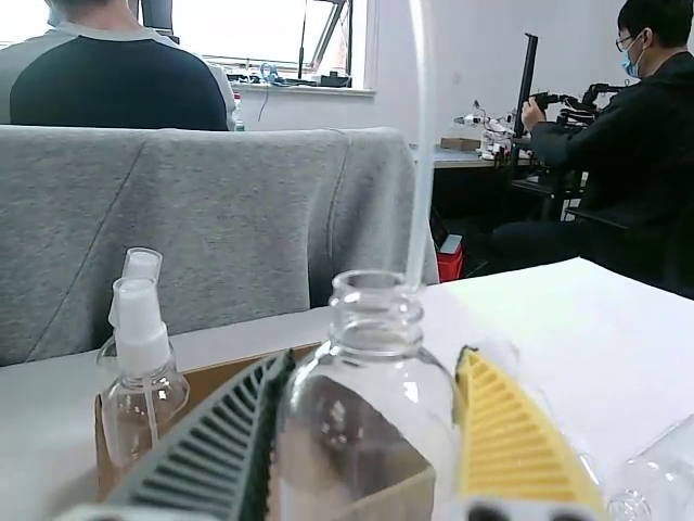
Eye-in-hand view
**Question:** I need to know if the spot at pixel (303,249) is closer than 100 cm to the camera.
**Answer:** Yes.

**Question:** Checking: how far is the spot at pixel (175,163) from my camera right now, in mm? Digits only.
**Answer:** 415

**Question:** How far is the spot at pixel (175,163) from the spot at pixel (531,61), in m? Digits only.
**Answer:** 2.196

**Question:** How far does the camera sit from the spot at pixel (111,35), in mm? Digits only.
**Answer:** 836

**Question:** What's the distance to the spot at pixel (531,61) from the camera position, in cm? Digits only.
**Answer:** 220.6

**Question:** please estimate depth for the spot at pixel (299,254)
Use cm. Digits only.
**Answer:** 51.5

